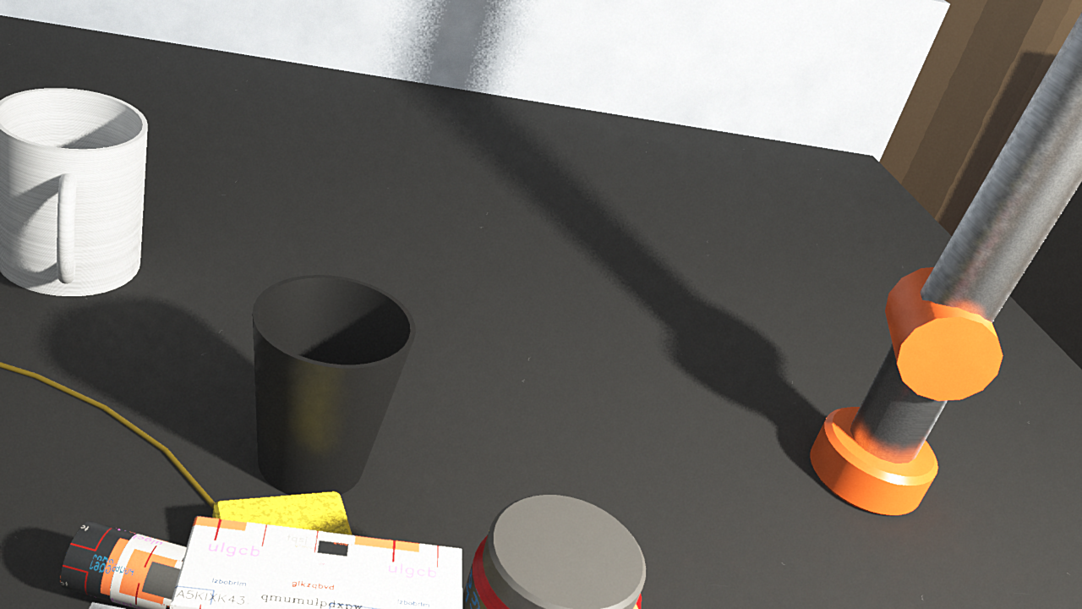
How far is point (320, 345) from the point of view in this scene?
2.051 ft

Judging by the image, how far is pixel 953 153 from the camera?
2.79 meters

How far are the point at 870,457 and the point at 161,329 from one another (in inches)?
18.79

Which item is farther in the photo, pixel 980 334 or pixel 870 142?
pixel 870 142

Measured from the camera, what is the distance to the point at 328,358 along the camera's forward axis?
0.63 metres

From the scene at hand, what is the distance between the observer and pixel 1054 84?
0.59 metres

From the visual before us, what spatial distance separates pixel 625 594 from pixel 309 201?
535mm

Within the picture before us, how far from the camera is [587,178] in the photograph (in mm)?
1065

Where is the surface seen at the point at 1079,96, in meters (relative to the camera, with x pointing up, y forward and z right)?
(0.113, 0.579, 0.293)

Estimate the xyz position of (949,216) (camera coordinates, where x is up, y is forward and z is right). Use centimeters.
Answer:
(23.6, 284.5, 109.2)

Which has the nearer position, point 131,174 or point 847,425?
point 131,174

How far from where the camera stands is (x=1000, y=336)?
0.99 m

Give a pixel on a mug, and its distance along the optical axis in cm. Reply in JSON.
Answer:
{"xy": [70, 190], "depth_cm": 64.3}

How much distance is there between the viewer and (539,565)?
0.46m

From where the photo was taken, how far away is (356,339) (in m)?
0.62

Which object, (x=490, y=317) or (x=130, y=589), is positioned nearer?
(x=130, y=589)

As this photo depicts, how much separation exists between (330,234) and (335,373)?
0.33 m

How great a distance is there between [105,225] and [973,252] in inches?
21.42
